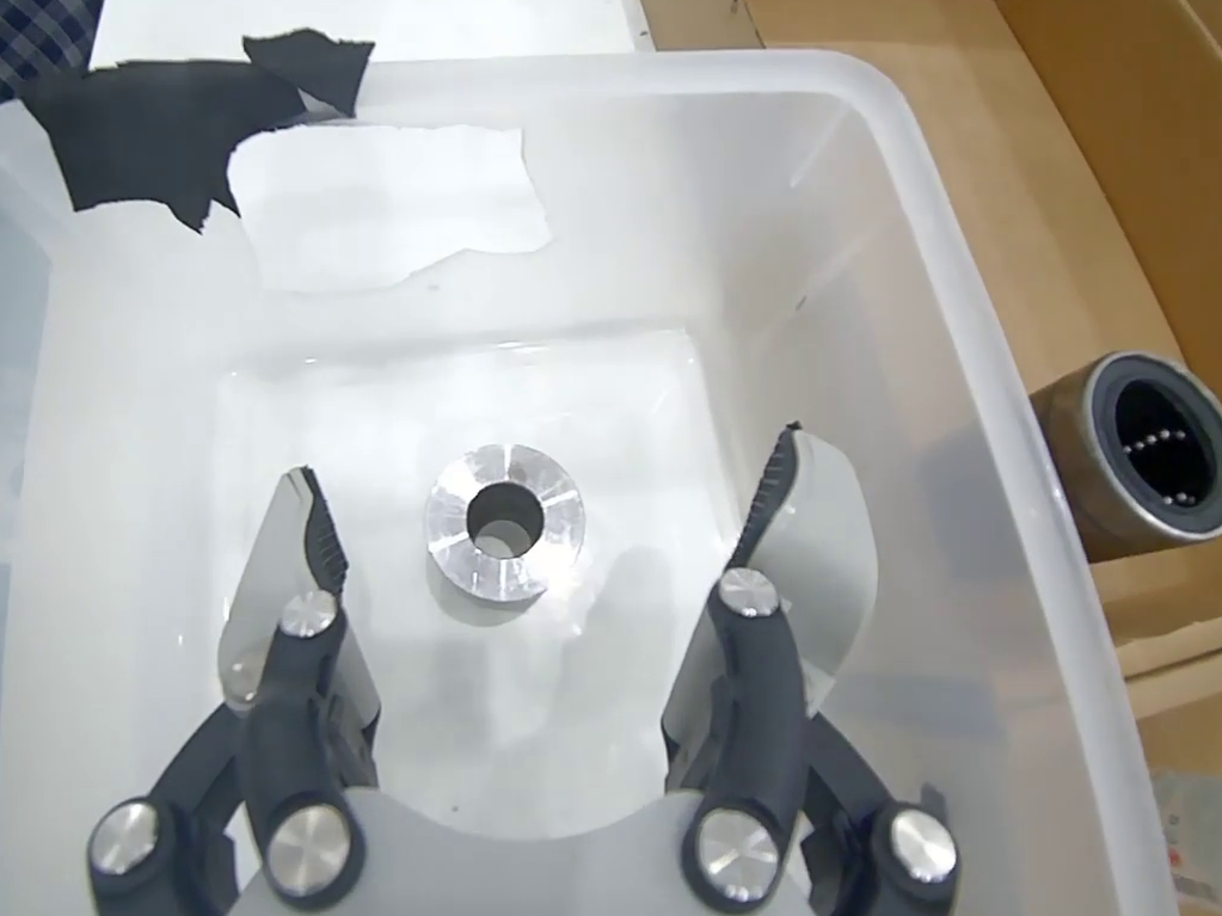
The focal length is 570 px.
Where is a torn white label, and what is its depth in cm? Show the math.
Pixel: (388, 210)
Edge pixels: (246, 230), (523, 162)
Span in the image = √((523 - 246)² + (230 - 162)²) = 285 px
Real span ≈ 6.9 cm
Depth = focal length × real span / span in the image = 570 × 6.9 / 285 = 13.8 cm
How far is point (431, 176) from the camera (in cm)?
13.0
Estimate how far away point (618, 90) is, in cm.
11.7
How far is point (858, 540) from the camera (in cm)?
9.2
